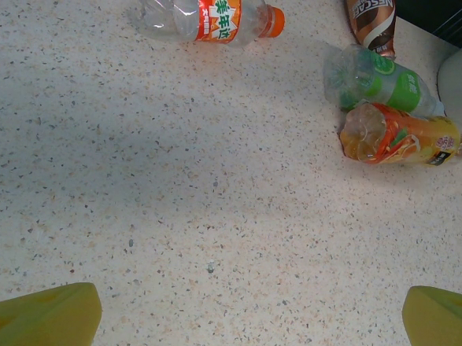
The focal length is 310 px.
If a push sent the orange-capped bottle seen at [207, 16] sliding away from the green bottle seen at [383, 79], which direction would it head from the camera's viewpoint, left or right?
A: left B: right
A
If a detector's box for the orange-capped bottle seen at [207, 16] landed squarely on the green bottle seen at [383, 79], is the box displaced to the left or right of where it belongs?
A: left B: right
B
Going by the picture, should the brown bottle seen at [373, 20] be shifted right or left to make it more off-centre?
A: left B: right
B
